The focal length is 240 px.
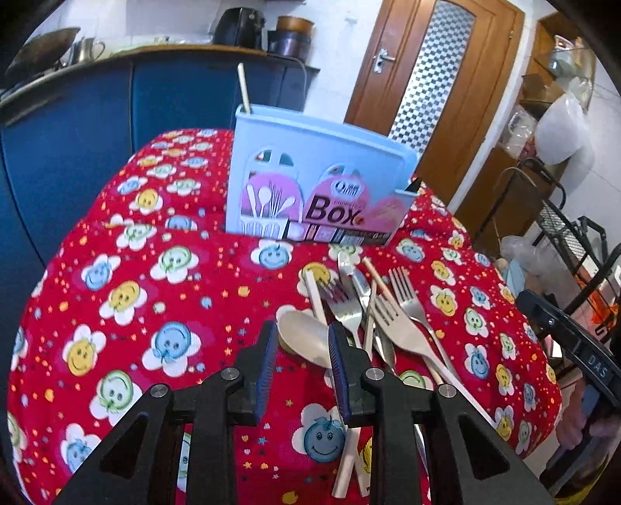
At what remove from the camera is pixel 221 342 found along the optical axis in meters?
0.145

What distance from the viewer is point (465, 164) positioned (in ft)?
3.866

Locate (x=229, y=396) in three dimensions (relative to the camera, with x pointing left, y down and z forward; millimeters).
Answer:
(24, 42, 66)

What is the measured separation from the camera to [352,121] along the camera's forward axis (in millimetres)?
1312

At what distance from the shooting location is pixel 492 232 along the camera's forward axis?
2.228 ft

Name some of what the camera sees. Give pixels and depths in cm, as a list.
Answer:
- light blue utensil box (310, 175): 18.4 cm
- cream plastic fork (396, 323): 17.4 cm
- cream spoon (302, 342): 14.5 cm
- red flowered tablecloth (155, 272): 16.5 cm

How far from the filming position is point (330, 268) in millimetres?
216

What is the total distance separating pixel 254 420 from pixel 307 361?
0.299 feet

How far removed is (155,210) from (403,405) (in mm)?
272

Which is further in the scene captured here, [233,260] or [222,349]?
[233,260]

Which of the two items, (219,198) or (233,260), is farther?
(219,198)

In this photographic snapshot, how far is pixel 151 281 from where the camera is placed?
160 mm

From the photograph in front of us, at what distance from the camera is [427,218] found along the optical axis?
340 mm

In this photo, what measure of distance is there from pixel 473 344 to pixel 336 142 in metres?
0.224

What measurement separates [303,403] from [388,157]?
0.197 m

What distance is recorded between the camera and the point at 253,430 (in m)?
0.112

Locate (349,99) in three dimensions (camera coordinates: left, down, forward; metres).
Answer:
(-0.284, -1.060, 1.239)

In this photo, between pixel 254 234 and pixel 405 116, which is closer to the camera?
pixel 254 234
